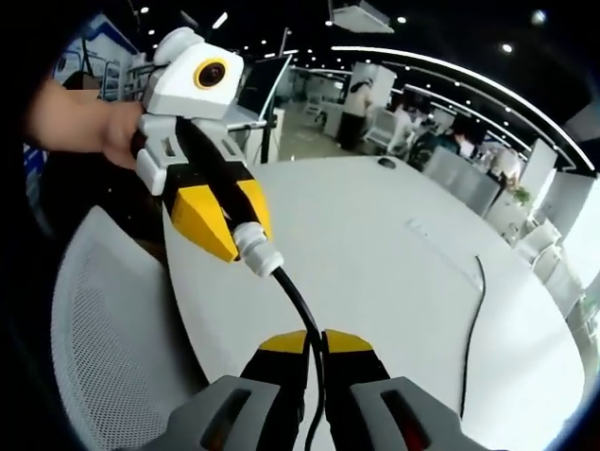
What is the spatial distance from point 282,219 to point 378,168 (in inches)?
24.07

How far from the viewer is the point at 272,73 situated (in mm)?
506

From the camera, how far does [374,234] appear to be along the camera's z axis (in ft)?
1.492

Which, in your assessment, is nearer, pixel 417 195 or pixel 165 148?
pixel 165 148

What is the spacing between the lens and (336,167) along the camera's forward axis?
2.438ft

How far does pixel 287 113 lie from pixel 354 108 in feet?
6.912

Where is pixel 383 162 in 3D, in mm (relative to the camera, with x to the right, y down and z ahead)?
(407, -317, 894)

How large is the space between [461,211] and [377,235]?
62.7 centimetres

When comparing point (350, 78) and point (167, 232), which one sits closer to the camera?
point (167, 232)

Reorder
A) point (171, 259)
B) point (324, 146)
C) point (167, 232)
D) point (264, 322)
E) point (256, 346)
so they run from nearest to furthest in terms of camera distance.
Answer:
point (256, 346)
point (264, 322)
point (171, 259)
point (167, 232)
point (324, 146)

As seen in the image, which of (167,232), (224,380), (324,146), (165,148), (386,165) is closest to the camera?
(224,380)

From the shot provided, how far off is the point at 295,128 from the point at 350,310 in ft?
14.319

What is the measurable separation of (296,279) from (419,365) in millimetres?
258

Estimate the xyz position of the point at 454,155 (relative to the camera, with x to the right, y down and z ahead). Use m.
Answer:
(0.862, -0.407, 0.823)

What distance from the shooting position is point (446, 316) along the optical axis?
0.289 meters

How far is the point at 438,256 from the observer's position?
42.7cm

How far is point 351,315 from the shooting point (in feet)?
0.938

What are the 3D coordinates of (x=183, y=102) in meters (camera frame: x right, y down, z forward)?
(-0.092, -0.097, 0.115)

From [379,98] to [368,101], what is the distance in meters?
1.497

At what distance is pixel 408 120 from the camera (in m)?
2.366

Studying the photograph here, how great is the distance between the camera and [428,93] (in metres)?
3.594

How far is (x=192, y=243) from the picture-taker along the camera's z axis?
0.349m

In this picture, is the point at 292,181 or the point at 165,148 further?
the point at 292,181
